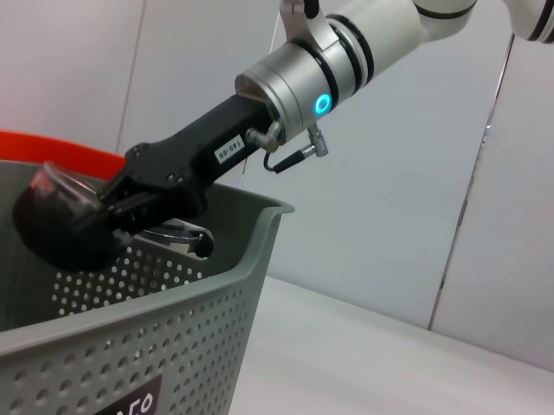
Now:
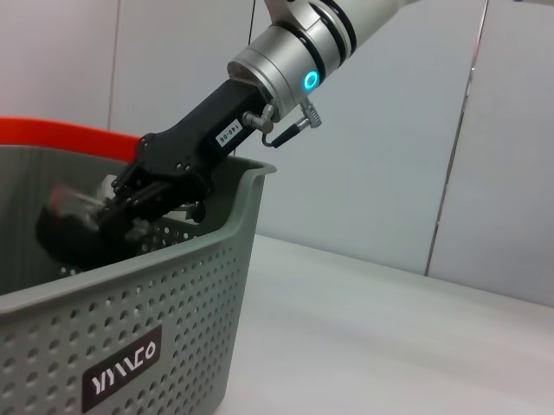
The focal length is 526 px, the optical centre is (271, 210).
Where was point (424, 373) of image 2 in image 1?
out of view
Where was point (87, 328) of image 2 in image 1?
[81, 377]
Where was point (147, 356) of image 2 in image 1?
[142, 410]
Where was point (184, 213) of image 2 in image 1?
[187, 246]
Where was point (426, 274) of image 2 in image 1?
[429, 328]
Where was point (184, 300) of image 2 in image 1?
[188, 346]
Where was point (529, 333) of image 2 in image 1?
[537, 400]
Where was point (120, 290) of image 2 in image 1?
[121, 333]
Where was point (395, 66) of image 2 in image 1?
[410, 113]
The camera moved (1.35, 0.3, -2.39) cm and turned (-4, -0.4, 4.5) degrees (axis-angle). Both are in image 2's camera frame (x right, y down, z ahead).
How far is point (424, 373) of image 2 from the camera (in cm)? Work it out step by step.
Same point in image 1: out of view, so can't triangulate
Depth by eye ~ 52.4 cm
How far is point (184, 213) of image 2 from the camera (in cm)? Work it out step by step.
Same point in image 1: (187, 246)
Lens distortion: small
Without the rotation = (187, 246) rotated by (4, 0.4, -4.5) degrees = (193, 216)
Parallax in x = 193 - 184 = 9 px, too small to triangulate
Depth by eye ~ 59.2 cm
